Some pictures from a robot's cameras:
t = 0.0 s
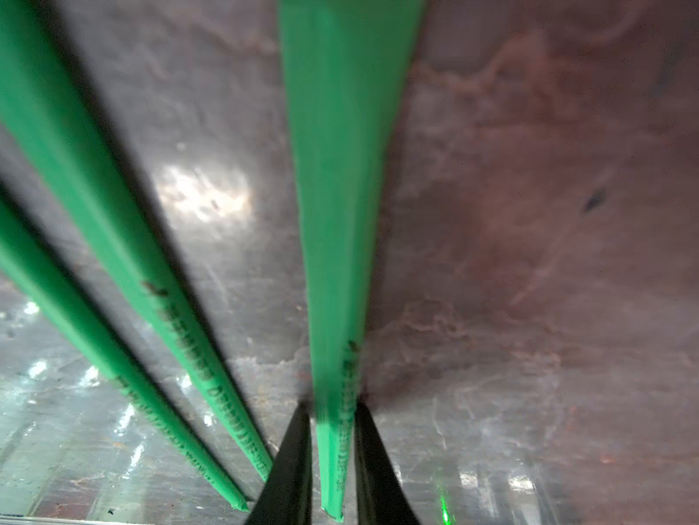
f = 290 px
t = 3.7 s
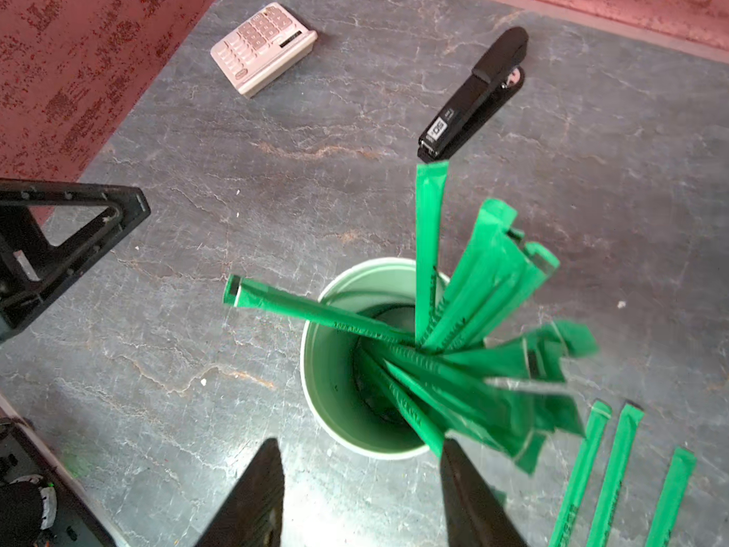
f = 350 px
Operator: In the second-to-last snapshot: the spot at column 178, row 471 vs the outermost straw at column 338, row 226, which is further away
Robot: the spot at column 178, row 471
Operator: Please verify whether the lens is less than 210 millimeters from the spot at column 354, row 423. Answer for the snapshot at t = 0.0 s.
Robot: yes
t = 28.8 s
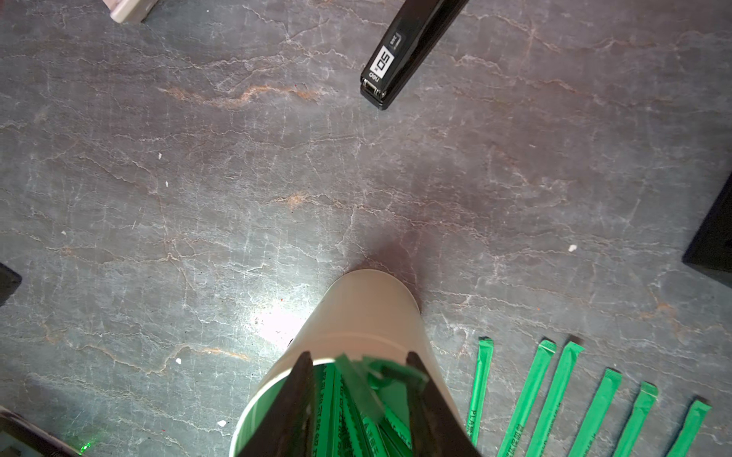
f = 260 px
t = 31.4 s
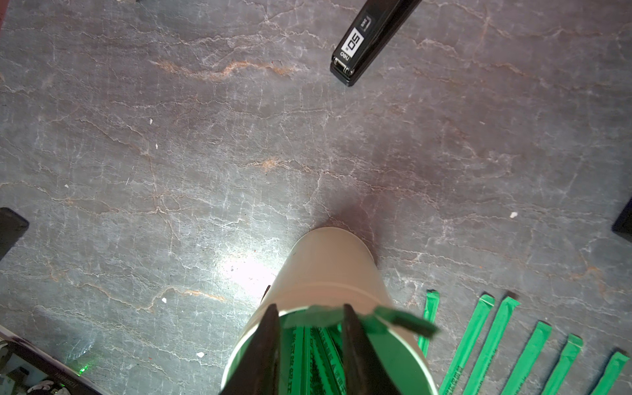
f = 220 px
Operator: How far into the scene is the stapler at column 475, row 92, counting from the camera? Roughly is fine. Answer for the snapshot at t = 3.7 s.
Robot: about 358 millimeters
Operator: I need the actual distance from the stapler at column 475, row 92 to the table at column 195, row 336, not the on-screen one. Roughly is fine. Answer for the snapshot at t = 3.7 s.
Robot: about 389 millimeters
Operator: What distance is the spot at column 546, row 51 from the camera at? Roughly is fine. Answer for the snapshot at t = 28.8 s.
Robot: about 239 millimeters
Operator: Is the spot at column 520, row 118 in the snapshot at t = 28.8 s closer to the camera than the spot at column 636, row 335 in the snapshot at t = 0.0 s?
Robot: no
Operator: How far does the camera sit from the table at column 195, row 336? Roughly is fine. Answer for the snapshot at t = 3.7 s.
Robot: about 394 millimeters
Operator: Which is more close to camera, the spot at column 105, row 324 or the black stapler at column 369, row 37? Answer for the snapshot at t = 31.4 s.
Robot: the black stapler at column 369, row 37
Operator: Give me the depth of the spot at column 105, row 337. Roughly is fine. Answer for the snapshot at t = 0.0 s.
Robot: about 68 millimeters
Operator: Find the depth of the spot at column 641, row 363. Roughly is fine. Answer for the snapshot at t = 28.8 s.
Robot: about 242 millimeters
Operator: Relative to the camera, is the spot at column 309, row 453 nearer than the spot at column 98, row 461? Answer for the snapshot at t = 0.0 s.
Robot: yes
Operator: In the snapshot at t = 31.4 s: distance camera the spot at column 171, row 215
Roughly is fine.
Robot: about 277 millimeters
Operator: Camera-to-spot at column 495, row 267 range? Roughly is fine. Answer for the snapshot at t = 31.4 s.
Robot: about 243 millimeters
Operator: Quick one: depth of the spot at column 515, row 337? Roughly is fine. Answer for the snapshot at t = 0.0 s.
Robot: about 70 millimeters
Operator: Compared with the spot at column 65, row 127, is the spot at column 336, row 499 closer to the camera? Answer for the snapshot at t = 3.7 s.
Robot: yes
